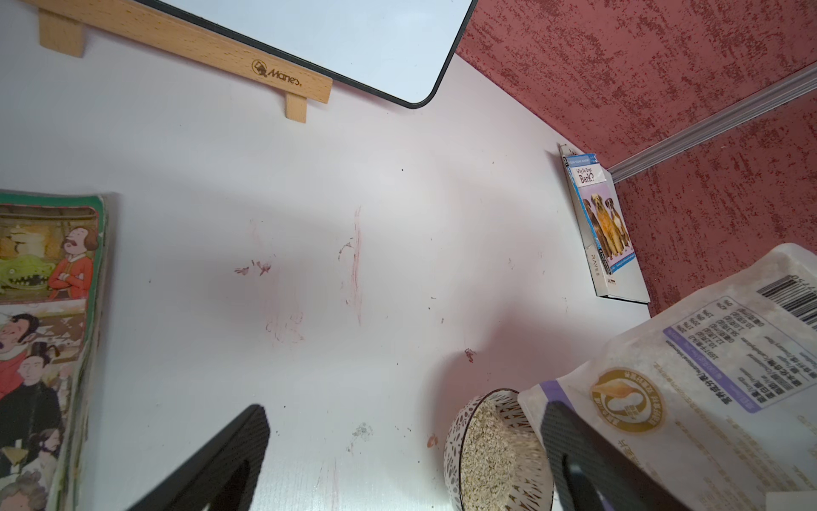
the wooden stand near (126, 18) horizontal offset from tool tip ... Left 18 centimetres
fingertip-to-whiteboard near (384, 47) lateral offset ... Left 2 centimetres
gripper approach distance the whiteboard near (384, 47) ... 25 centimetres
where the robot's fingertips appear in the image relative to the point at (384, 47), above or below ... Below
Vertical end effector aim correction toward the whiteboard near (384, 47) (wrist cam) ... Up
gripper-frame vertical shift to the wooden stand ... Up 13 centimetres
